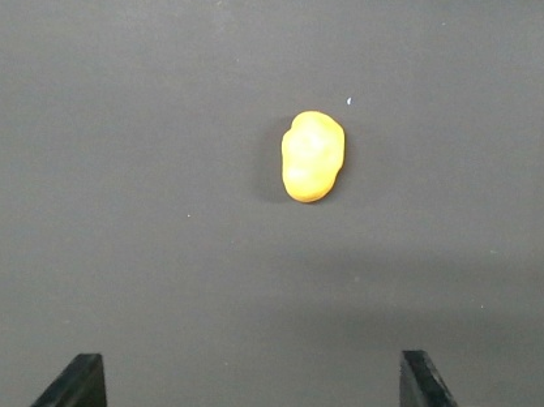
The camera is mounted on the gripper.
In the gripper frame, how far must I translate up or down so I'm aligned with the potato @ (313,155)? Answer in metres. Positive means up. 0.069
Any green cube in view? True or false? false
